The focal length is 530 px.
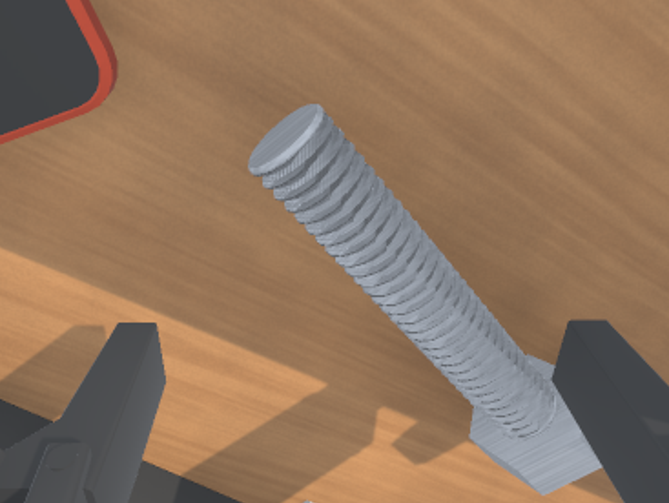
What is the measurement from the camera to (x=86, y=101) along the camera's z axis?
0.103 meters

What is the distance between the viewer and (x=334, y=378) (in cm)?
16.4

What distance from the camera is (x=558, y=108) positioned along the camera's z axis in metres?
0.125

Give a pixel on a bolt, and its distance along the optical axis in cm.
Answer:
[423, 297], 12.0 cm

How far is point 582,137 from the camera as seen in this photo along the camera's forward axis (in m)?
0.130

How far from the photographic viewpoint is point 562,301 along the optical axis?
158 mm

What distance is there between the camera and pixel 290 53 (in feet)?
0.363

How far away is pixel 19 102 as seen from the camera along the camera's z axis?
0.332 feet

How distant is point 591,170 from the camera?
135mm
